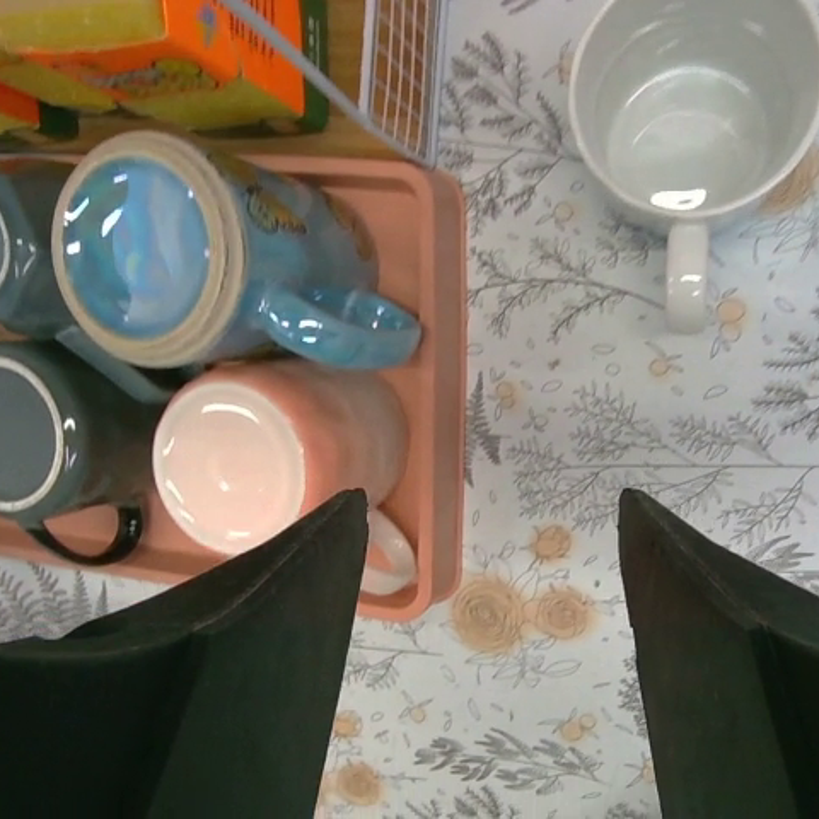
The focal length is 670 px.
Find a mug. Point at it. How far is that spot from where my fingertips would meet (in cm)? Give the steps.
Where the fingertips would meet: pixel (490, 503), depth: about 14.9 cm
Mug: pixel (695, 94), depth: about 30.8 cm
Ahead = object depth - fingertip depth = 30.8 - 14.9 = 15.9 cm
Right of the fingertips: about 9.3 cm
Down from the fingertips: about -16.8 cm
Straight-line distance = sqrt(ahead^2 + right^2 + down^2) = sqrt(15.9^2 + 9.3^2 + (-16.8)^2) = 24.9 cm
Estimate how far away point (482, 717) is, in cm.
37.6
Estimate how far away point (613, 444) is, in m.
0.339
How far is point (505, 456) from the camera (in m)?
0.353
